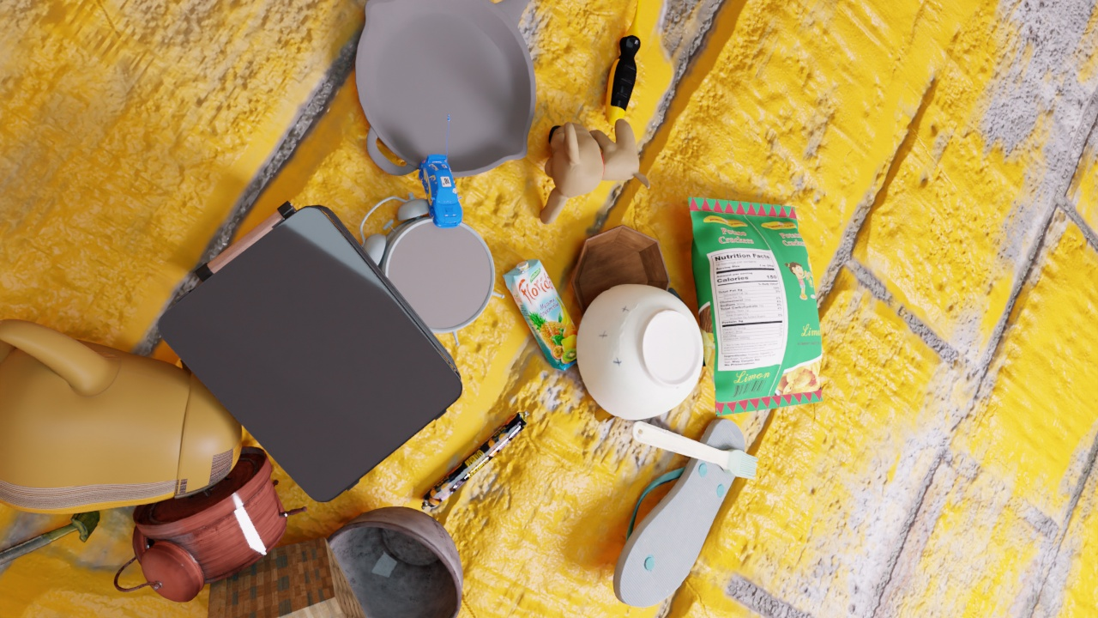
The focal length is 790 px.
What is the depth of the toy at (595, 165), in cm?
85.7
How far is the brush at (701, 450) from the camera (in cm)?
93.9
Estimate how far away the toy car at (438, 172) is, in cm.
77.2
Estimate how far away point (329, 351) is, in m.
0.642
